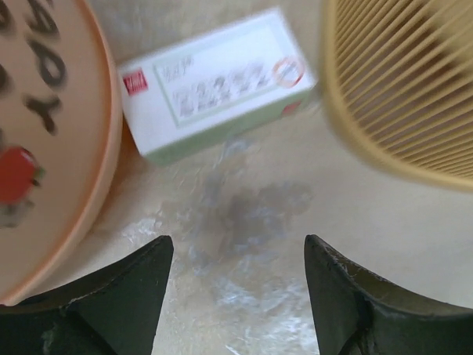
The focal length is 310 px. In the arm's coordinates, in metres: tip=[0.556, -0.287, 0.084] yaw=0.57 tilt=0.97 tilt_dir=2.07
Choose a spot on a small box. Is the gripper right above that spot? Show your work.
Small box: pixel (202, 90)
Spot straight below the gripper: (232, 239)
Gap right in the image: about -0.020 m
Gap up in the image: about 0.088 m
Image right, in the arm's axes = (cos(yaw), sin(yaw)) = (cos(0.57), sin(0.57)) = (0.842, 0.540)
Image up, in the arm's axes = (-sin(yaw), cos(yaw)) = (-0.540, 0.842)
Move = gap right * image right + gap up * image up = -0.020 * (0.842, 0.540) + 0.088 * (-0.540, 0.842) = (-0.064, 0.063) m
Goal = tip + move = (0.556, -0.287) + (-0.064, 0.063) = (0.492, -0.224) m
Length of the move = sqrt((-0.064)^2 + 0.063^2) = 0.090 m
Lined up (within 0.02 m)? 0.090 >= 0.02, so no
